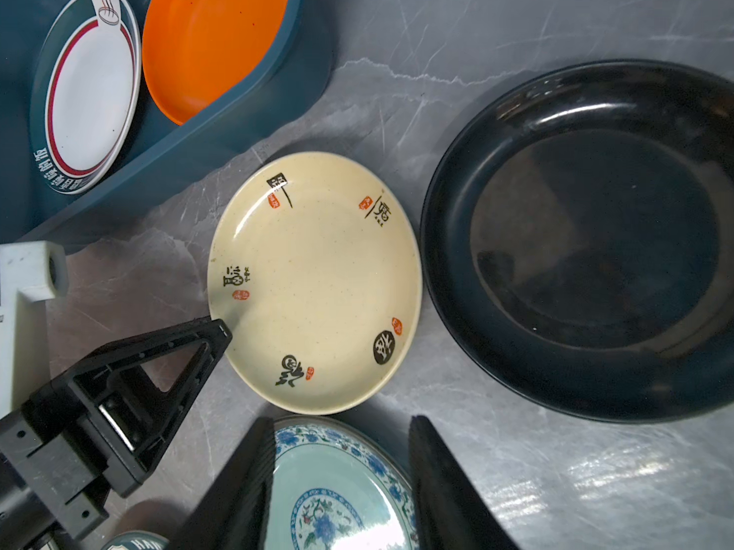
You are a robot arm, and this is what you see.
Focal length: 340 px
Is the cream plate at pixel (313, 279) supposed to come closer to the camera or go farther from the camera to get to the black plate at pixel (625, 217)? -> Closer.
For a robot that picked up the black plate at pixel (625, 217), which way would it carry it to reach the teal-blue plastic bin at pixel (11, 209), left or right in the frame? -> Left.
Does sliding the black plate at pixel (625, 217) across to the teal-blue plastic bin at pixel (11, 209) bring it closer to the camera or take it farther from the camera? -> Farther.
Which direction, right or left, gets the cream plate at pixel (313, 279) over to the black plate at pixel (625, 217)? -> Right.
